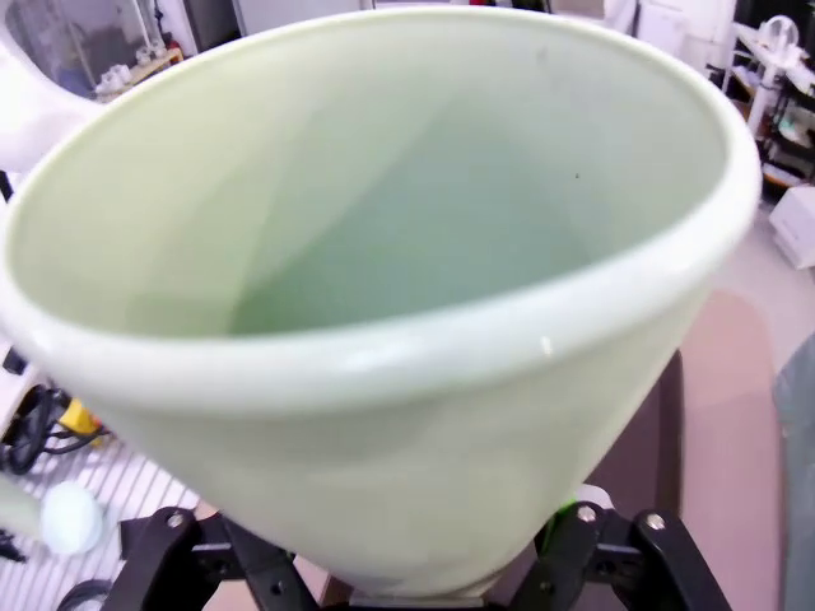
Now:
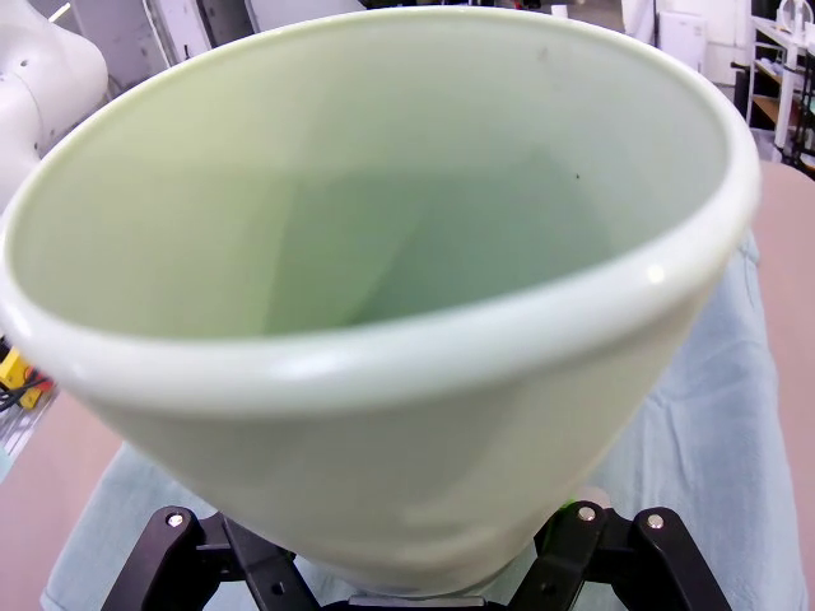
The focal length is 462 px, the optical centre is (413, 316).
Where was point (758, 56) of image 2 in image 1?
[735, 64]
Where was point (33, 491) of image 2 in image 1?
hidden
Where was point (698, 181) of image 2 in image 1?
on the gripper
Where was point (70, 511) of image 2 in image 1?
hidden
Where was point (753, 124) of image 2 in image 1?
hidden
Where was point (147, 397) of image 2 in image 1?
on the gripper
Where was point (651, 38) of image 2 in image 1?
[629, 26]
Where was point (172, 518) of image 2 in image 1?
on the gripper
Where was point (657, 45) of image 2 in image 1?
[635, 34]
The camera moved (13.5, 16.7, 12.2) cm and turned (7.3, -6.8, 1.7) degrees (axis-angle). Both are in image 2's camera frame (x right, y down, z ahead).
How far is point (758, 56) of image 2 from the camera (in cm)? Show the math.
Same point in image 1: (735, 64)
Lens distortion: too large to triangulate
Depth ~ 181.4 cm
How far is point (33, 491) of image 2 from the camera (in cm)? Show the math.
Same point in image 1: hidden, so can't triangulate
Depth ~ 22.0 cm
